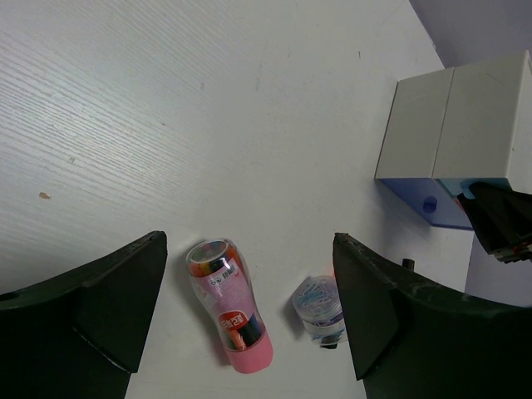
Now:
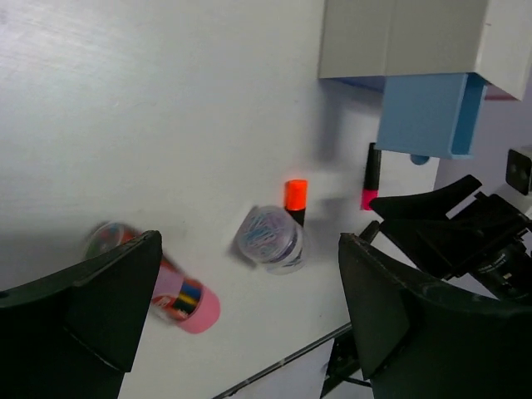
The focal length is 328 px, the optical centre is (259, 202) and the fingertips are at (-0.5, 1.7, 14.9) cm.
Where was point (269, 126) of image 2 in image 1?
[332, 211]
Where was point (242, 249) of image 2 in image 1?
[296, 308]
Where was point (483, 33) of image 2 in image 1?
[509, 155]
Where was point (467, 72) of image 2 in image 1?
[500, 178]
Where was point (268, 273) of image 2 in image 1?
[312, 343]
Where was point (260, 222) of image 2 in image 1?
[315, 288]
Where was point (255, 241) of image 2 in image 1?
[310, 302]
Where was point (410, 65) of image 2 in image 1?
[454, 172]
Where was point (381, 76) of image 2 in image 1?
[428, 178]
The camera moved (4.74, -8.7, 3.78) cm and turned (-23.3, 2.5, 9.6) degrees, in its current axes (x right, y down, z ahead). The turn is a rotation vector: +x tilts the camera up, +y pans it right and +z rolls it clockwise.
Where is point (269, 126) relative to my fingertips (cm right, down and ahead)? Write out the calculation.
In image 1: (332, 211)
Lens distortion: small
With the camera's turn undone = (332, 211) rotated by (23.3, -2.5, -9.6) degrees = (311, 60)
Shift in y = 60 - 126 = -66 px
Pixels from centre = 60 - 202 = -142 px
Depth = (focal length * move down - pixels from centre * move ahead) / shift = (328 * (-8.7) - (-142) * 3.78) / (-66) = (-2853.6 - (-536.76)) / (-66) = -2316.84 / (-66) = 35.1 cm
Right of the camera = (x - centre x) * depth / focal length = (269 - 259) * 35.1 / 328 = 1.1 cm
Down from the camera = (y - centre y) * depth / focal length = (126 - 202) * 35.1 / 328 = -8.1 cm
Offset = (right, down, depth) - fingertips = (1.1, -8.1, 35.1) - (-0.5, 1.7, 14.9) = (1.6, -9.8, 20.2) cm
Between the fingers? no
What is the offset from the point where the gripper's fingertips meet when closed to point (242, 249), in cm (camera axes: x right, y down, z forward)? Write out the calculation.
In image 1: (296, 308)
Lens distortion: small
With the camera's turn undone = (296, 308) rotated by (23.3, -2.5, -9.6) degrees = (286, 165)
Shift in y = 165 - 249 = -84 px
Pixels from centre = 165 - 202 = -37 px
Depth = (focal length * move down - pixels from centre * move ahead) / shift = (328 * (-8.7) - (-37) * 3.78) / (-84) = (-2853.6 - (-139.86)) / (-84) = -2713.74 / (-84) = 32.3 cm
Right of the camera = (x - centre x) * depth / focal length = (242 - 259) * 32.3 / 328 = -1.7 cm
Down from the camera = (y - centre y) * depth / focal length = (249 - 202) * 32.3 / 328 = 4.6 cm
Offset = (right, down, depth) - fingertips = (-1.7, 4.6, 32.3) - (-0.5, 1.7, 14.9) = (-1.2, 2.9, 17.4) cm
Between the fingers? no
